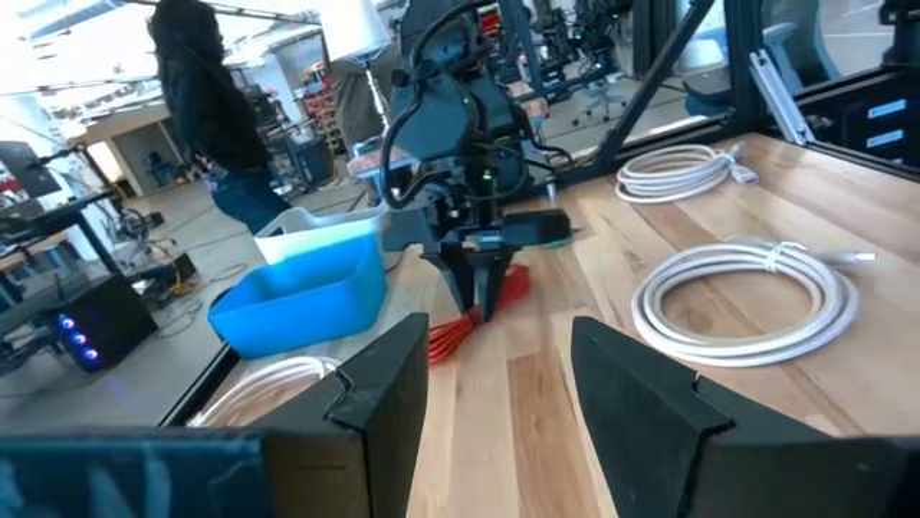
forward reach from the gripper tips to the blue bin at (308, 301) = 359 millimetres
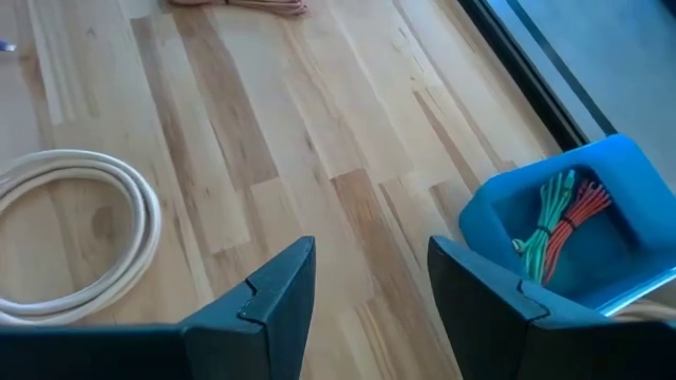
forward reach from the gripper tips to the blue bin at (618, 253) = 214 millimetres
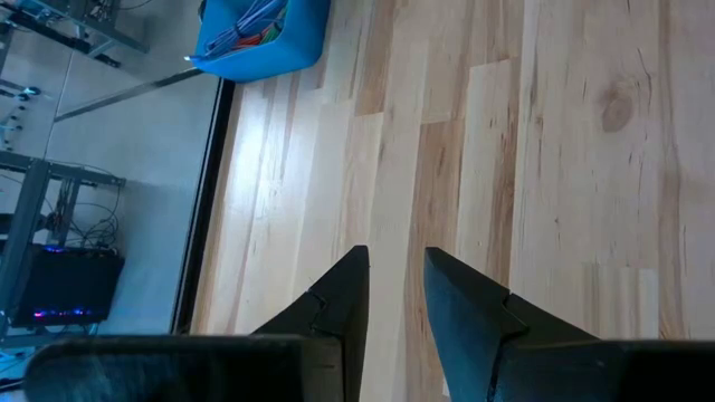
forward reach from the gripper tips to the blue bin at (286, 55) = 368 millimetres
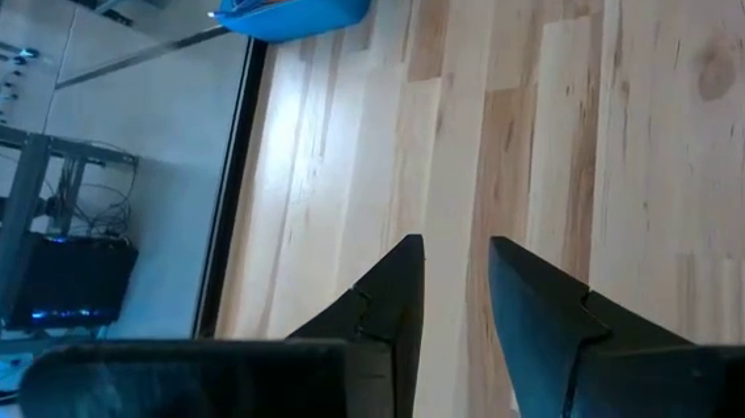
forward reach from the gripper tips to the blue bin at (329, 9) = 366 millimetres
